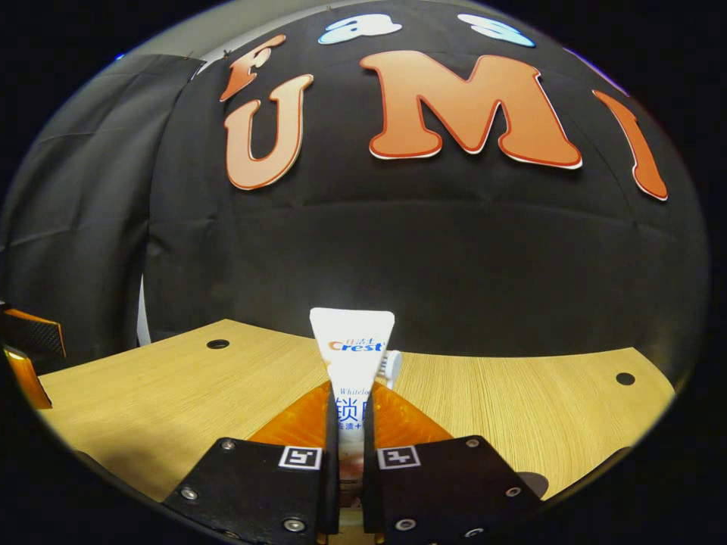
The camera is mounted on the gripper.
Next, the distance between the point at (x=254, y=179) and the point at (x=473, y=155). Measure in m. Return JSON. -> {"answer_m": 0.467}
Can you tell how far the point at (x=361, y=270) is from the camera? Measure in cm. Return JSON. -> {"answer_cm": 43.8}
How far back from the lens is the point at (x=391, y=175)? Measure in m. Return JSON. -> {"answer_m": 0.372}
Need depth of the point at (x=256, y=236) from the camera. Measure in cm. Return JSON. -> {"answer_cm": 52.5}
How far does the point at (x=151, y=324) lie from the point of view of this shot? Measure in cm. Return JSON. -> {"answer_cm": 56.6}
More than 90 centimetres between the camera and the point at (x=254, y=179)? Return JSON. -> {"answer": false}
